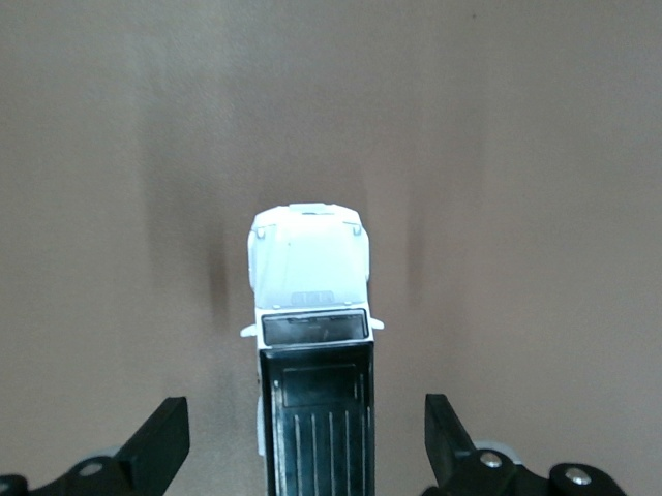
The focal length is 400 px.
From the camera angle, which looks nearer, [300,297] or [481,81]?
[300,297]

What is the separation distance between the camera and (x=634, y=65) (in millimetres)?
203

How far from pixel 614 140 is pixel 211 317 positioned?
0.224 metres

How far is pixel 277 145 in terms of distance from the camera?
184mm

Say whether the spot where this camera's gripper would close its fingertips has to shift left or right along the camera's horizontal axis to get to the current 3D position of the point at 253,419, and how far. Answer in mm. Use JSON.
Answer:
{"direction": "left", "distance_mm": 30}

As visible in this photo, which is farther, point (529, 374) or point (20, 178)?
point (529, 374)

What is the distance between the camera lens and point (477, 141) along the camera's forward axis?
197 millimetres

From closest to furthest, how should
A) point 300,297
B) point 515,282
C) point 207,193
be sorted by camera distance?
point 300,297 → point 207,193 → point 515,282

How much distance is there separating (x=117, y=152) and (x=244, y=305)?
8.8 cm

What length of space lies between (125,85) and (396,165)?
0.126 m

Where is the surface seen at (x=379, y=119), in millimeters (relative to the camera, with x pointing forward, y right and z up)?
(189, 21, 63)

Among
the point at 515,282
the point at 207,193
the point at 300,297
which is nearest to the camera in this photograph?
the point at 300,297

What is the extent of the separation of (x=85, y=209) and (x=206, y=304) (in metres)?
0.067

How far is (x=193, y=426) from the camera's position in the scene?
19.7 centimetres

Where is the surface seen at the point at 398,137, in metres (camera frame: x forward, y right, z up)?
(0.191, 0.031, 0.055)

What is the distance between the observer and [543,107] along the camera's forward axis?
0.654 ft

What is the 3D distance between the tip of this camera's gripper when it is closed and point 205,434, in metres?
0.069

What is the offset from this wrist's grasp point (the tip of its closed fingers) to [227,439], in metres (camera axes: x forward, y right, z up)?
(0.036, -0.043, -0.032)

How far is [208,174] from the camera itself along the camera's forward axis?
0.181 meters

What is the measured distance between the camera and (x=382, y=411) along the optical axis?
210mm

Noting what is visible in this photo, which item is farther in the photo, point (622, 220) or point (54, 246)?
point (622, 220)

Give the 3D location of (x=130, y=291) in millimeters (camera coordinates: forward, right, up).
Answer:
(184, -94, -18)

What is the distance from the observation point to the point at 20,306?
178 mm

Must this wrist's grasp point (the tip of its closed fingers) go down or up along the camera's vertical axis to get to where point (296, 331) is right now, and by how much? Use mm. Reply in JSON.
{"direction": "up", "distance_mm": 32}

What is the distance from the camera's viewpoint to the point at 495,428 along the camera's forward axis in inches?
8.70

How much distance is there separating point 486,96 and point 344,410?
6.27 inches

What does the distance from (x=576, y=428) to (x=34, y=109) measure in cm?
31.7
